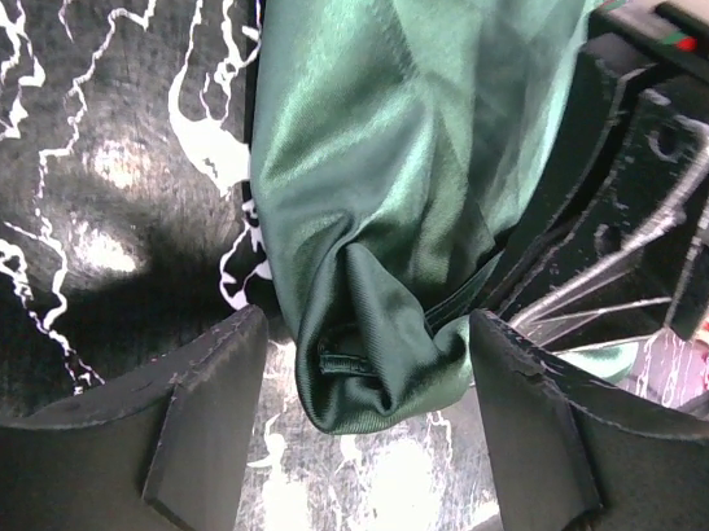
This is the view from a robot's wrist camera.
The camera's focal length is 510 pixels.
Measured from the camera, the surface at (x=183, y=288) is 0.143 metres away.
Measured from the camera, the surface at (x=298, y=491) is 0.184 metres away.
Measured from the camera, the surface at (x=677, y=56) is 0.120 metres away.
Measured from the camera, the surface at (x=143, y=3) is 0.122 metres away.
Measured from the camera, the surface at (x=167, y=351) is 0.144 metres away.
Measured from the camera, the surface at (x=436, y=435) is 0.227 metres away.
